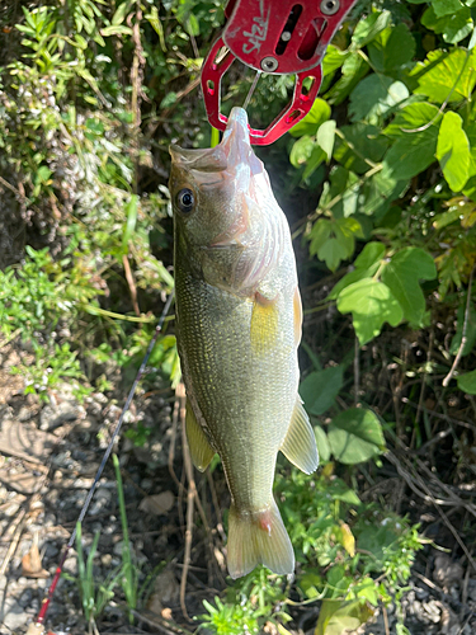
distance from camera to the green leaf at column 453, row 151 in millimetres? 465 millimeters
